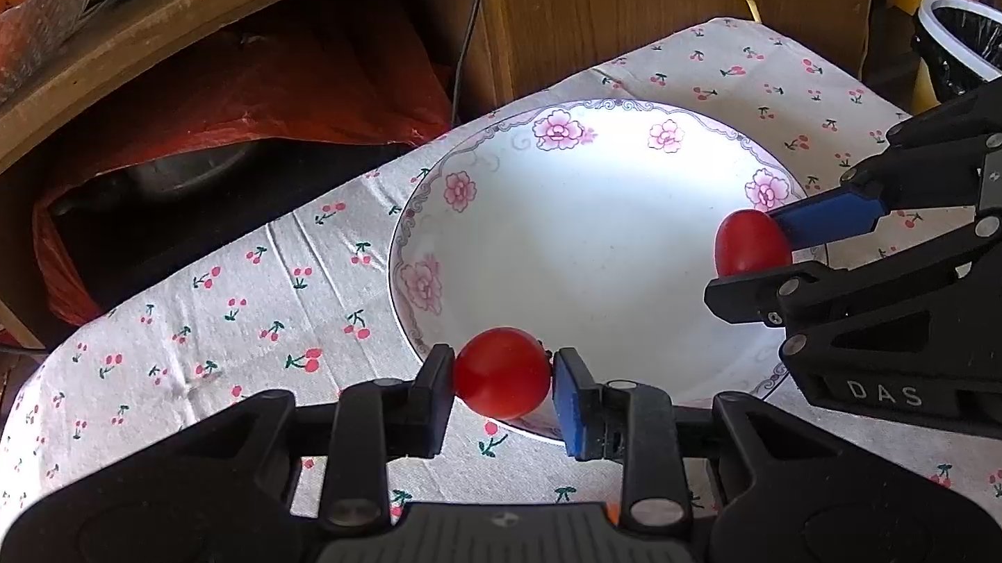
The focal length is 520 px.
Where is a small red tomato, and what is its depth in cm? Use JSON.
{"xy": [502, 373], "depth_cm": 13.6}
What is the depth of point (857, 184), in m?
0.14
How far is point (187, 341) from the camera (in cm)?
22.5
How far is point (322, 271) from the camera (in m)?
0.24
